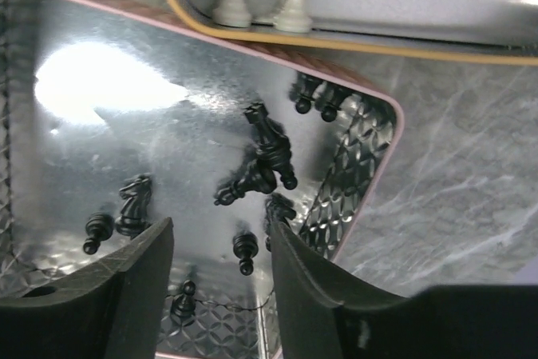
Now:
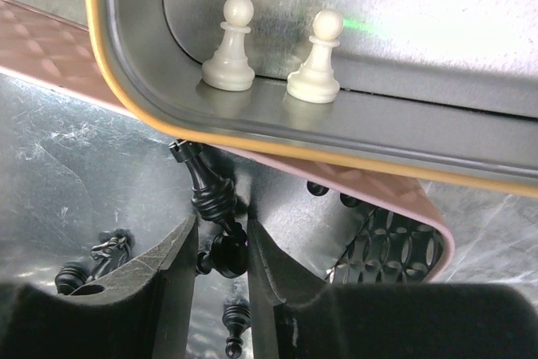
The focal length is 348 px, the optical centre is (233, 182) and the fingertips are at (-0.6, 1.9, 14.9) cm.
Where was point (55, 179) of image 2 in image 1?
[88, 128]
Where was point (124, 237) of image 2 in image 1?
[146, 178]
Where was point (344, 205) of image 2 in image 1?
[325, 122]
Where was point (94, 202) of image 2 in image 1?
[121, 147]
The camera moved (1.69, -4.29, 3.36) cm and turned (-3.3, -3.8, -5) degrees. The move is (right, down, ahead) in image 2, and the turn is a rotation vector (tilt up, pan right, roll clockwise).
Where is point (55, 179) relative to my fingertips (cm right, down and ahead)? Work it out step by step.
Match in image 1: (88, 128)
Lens distortion: small
Corrected for the turn = (88, 128) rotated by (3.3, 3.8, 5) degrees = (119, 98)
Disparity in y = 98 - 179 = -81 px
Pixels from centre = 98 - 182 = -84 px
Depth = (focal length * move down - pixels from centre * move ahead) / disparity = (348 * (-4.29) - (-84) * 3.36) / (-81) = (-1492.92 - (-282.24)) / (-81) = -1210.68 / (-81) = 14.9 cm
Right of the camera = (x - centre x) * depth / focal length = (55 - 233) * 14.9 / 348 = -7.6 cm
Down from the camera = (y - centre y) * depth / focal length = (179 - 182) * 14.9 / 348 = -0.1 cm
Offset = (right, down, depth) - fingertips = (-7.6, -0.1, 14.9) - (-0.6, 1.9, 14.9) = (-7.0, -2.0, 0.0) cm
If I closed now, would that point be between the fingertips? no
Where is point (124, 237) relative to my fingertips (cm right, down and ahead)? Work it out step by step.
Match in image 1: (146, 178)
Lens distortion: small
Corrected for the turn = (146, 178) rotated by (3.3, 3.8, 5) degrees = (171, 152)
Disparity in y = 152 - 237 = -85 px
Pixels from centre = 152 - 182 = -30 px
Depth = (focal length * move down - pixels from centre * move ahead) / disparity = (348 * (-4.29) - (-30) * 3.36) / (-85) = (-1492.92 - (-100.8)) / (-85) = -1392.12 / (-85) = 16.4 cm
Right of the camera = (x - centre x) * depth / focal length = (124 - 233) * 16.4 / 348 = -5.1 cm
Down from the camera = (y - centre y) * depth / focal length = (237 - 182) * 16.4 / 348 = 2.6 cm
Offset = (right, down, depth) - fingertips = (-5.1, 2.6, 16.4) - (-0.6, 1.9, 14.9) = (-4.5, 0.7, 1.5) cm
If I closed now, would that point be between the fingertips? maybe
